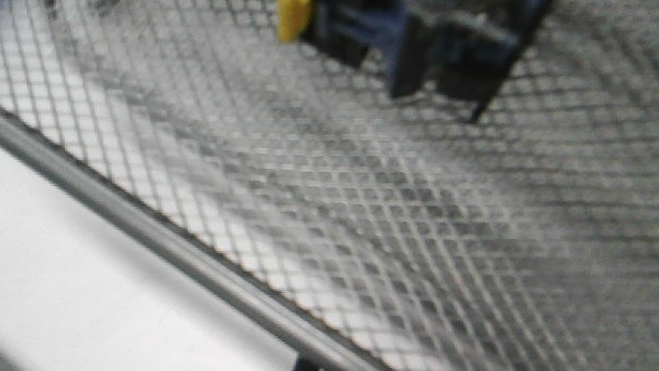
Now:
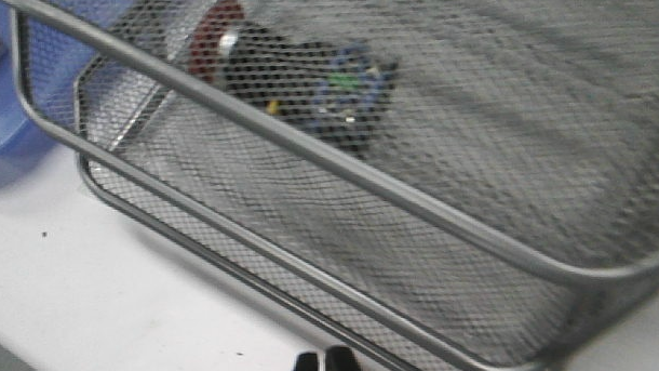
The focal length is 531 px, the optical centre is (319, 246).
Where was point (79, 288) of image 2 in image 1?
[53, 207]
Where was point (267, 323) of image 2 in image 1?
[327, 275]
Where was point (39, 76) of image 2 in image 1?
out of view
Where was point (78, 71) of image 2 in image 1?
out of view
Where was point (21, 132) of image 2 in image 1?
out of view
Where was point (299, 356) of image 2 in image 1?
on the gripper
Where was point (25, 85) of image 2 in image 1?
out of view
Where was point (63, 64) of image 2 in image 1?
out of view
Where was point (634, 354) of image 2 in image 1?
out of view
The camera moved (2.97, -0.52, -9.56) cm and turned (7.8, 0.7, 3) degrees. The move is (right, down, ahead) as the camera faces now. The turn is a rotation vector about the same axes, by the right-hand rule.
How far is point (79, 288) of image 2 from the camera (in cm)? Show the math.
Same point in image 1: (53, 207)
Lens distortion: small
With the camera's turn undone = (53, 207) rotated by (-7.8, -0.7, -3) degrees = (45, 294)
Parallax in x = 45 − 79 = -34 px
Pixels from centre = 45 − 319 = -274 px
Depth = (focal length × move right − pixels from centre × move ahead) ÷ parallax = (531 × 2.97 − (-274) × (-9.56)) ÷ (-34) = (1577.07 − 2619.44) ÷ (-34) = -1042.37 ÷ (-34) = 30.7 cm
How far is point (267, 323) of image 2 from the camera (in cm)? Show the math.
Same point in image 1: (327, 275)
Lens distortion: small
With the camera's turn undone = (327, 275) rotated by (-7.8, -0.7, -3) degrees = (324, 348)
Parallax in x = 324 − 267 = 57 px
Pixels from centre = 324 − 319 = 5 px
Depth = (focal length × move right − pixels from centre × move ahead) ÷ parallax = (531 × 2.97 − 5 × (-9.56)) ÷ 57 = (1577.07 − (-47.8)) ÷ 57 = 1624.87 ÷ 57 = 28.5 cm
